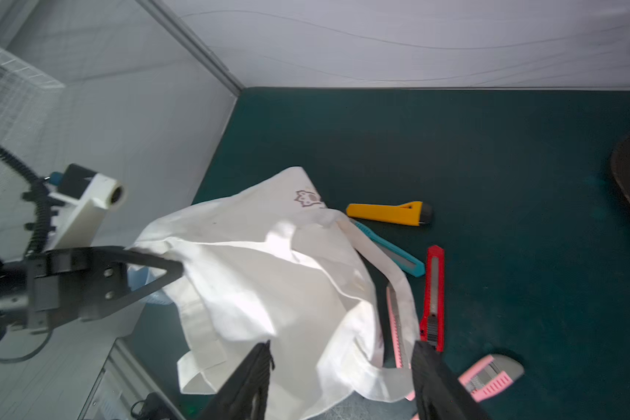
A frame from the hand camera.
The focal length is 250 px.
| left/right shift for the red cutter at column 433, row 317 | Right by 14 cm. |
| the red cutter at column 433, row 317 camera distance | 36 cm. |
